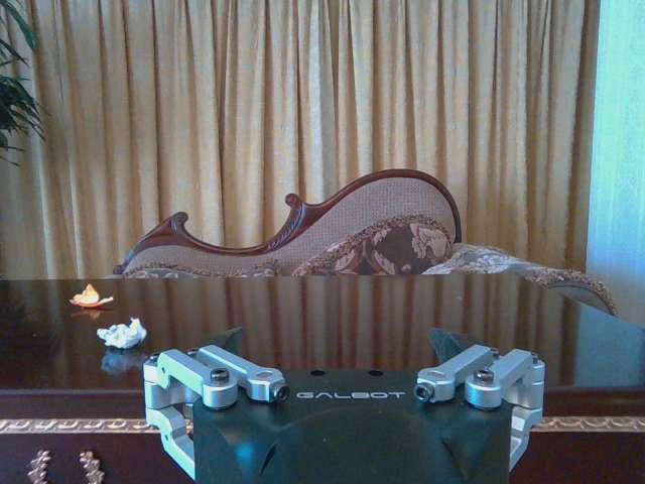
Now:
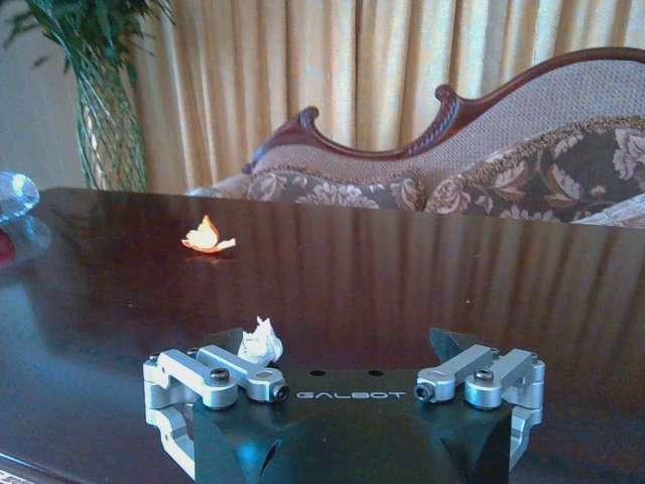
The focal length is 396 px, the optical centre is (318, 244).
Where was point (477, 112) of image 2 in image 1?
[319, 214]
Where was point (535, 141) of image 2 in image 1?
[360, 234]
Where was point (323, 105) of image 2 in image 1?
[192, 211]
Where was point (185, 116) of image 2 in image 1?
[51, 223]
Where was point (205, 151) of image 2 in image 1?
[71, 256]
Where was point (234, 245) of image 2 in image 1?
[112, 300]
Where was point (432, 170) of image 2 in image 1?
[287, 261]
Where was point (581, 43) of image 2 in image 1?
[388, 166]
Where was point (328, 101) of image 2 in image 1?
[197, 207]
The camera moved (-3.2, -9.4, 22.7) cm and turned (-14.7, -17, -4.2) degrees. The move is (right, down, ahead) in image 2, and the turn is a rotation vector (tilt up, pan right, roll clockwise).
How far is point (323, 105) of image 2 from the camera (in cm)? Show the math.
Same point in image 1: (192, 211)
Lens distortion: small
Without the rotation = (192, 211) rotated by (14.7, 17, 4.2) degrees = (317, 103)
Shift in x = 317 - 323 = -6 px, too small to triangulate
Estimated depth ≈ 223.9 cm
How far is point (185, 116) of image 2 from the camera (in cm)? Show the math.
Same point in image 1: (51, 223)
Lens distortion: small
Without the rotation = (51, 223) rotated by (14.7, 17, 4.2) degrees = (194, 113)
Shift in x = 194 - 185 = 9 px, too small to triangulate
Estimated depth ≈ 246.8 cm
